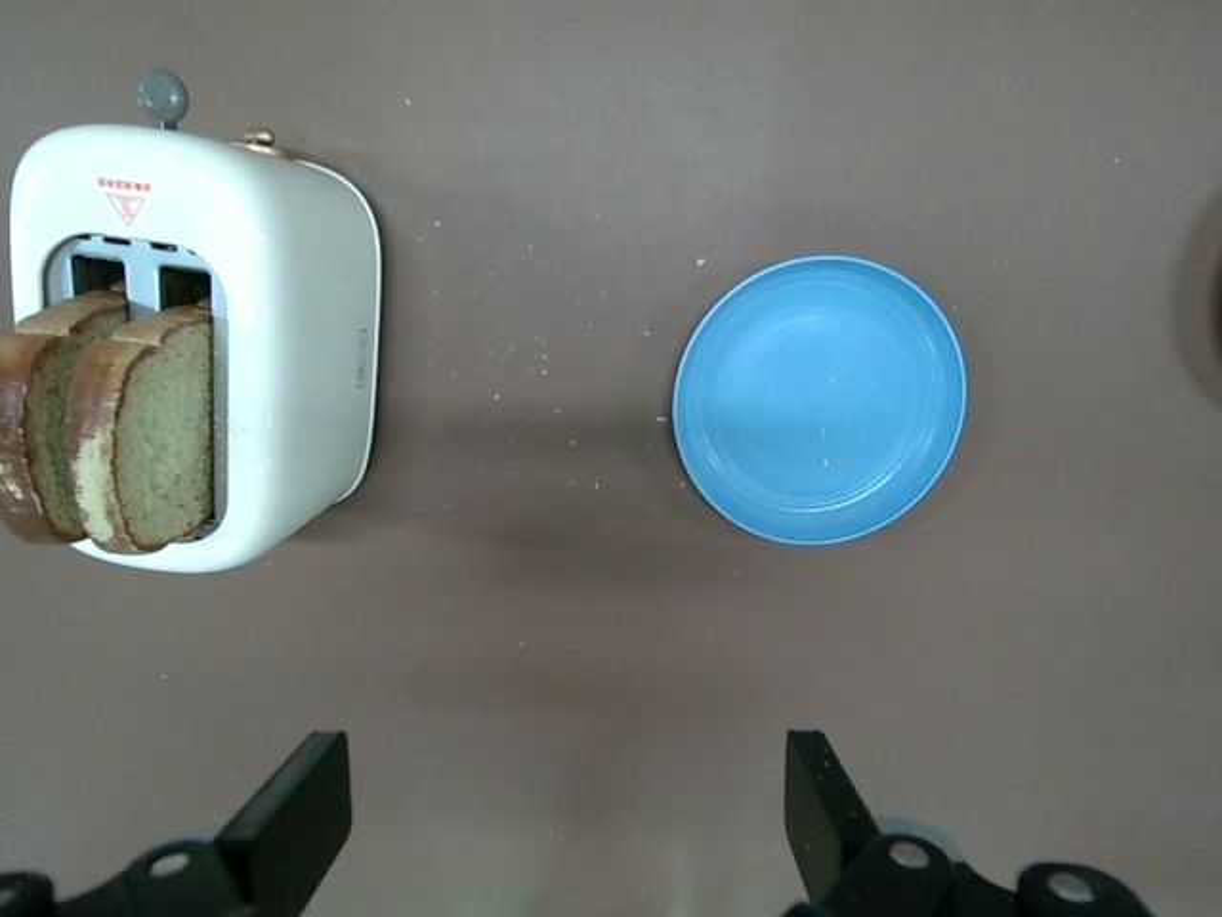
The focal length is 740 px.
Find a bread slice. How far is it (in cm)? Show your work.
Location: (142, 386)
Opposite edges: (139, 320), (142, 551)
Apparent size = sqrt((142 - 139)^2 + (551 - 320)^2) = 231 px
Actual size ≈ 10.4 cm
Depth = focal length * actual size / apparent size = 740 * 10.4 / 231 = 33.3 cm
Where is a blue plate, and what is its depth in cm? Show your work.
Location: (821, 386)
Opposite edges: (674, 400), (965, 400)
Apparent size = 965 - 674 = 291 px
Actual size ≈ 19.9 cm
Depth = focal length * actual size / apparent size = 740 * 19.9 / 291 = 50.6 cm
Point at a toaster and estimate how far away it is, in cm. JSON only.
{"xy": [176, 214], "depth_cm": 34.0}
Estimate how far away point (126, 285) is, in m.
0.362
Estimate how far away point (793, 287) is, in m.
0.493
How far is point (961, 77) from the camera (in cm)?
46.6
